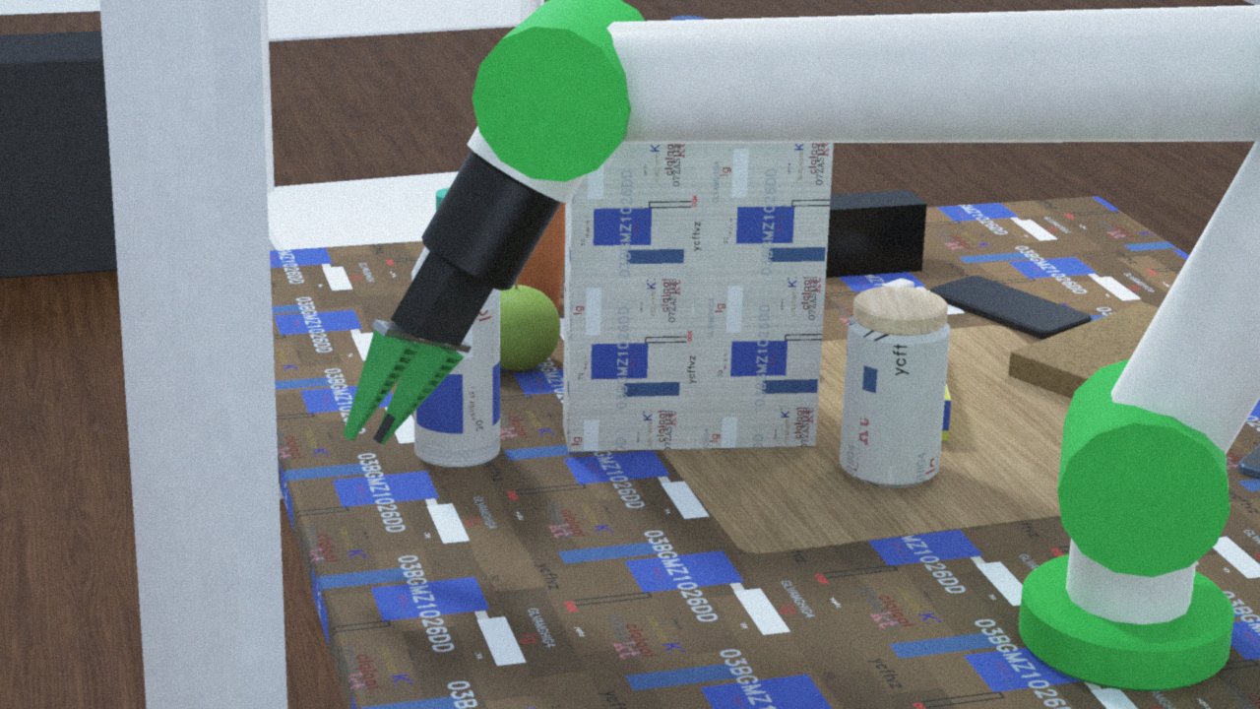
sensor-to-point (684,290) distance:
1.7 m
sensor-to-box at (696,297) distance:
1.7 m
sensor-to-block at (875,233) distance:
2.1 m
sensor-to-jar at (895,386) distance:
1.7 m
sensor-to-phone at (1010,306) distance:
2.0 m
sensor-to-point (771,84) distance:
1.4 m
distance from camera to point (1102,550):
1.4 m
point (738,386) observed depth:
1.7 m
